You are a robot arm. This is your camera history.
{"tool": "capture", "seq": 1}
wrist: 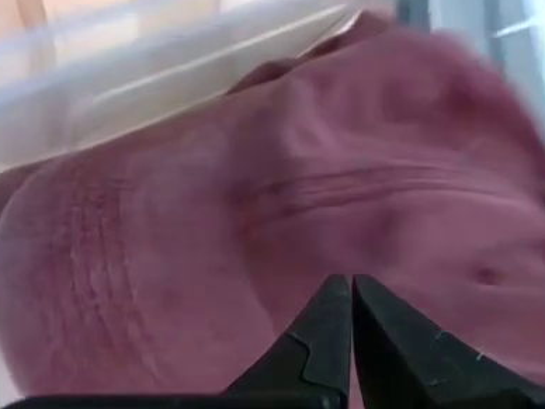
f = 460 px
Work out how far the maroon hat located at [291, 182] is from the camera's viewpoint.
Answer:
161 mm.
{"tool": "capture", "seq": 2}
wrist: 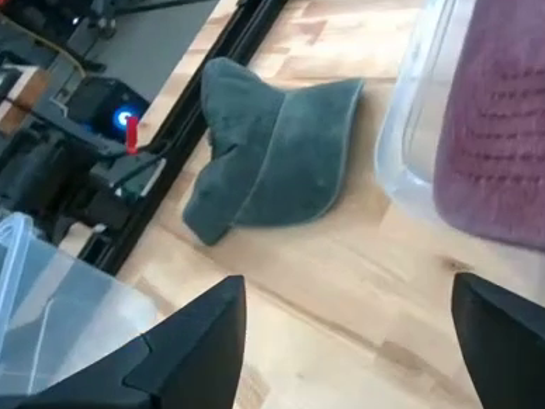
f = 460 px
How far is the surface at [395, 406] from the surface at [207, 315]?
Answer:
226 mm.
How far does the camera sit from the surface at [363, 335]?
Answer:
300 mm.
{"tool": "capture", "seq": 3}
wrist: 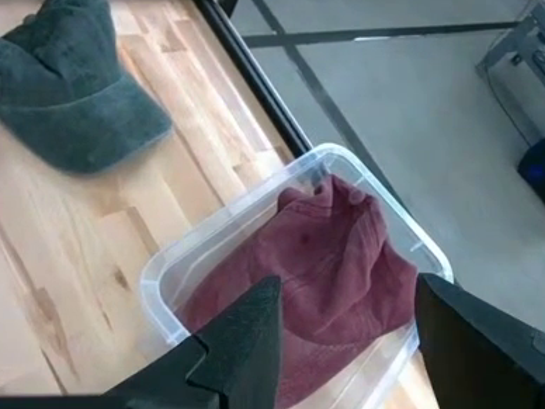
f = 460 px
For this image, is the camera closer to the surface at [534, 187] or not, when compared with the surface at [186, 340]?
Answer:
No.
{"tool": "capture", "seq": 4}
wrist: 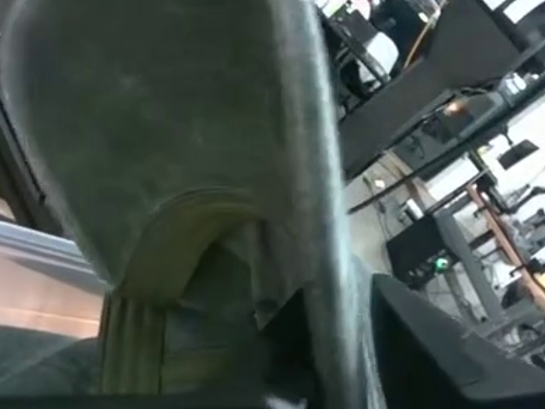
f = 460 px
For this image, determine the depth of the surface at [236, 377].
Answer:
60 mm.
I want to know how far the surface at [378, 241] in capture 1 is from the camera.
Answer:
156 mm.
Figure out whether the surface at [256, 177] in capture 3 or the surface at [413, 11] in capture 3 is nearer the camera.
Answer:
The surface at [256, 177] in capture 3.
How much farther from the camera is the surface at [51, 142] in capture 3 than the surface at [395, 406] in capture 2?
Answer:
212 mm.
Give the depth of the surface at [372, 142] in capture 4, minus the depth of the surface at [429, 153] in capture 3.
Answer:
-1919 mm.
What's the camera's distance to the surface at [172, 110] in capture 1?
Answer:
275 mm.
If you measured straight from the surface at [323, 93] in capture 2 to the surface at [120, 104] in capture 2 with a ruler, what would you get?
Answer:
1765 mm.
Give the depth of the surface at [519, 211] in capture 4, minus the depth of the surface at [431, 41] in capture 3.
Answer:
943 mm.
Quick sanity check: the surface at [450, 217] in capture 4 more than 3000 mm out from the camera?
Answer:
Yes.
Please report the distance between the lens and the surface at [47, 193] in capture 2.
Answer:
480 mm.
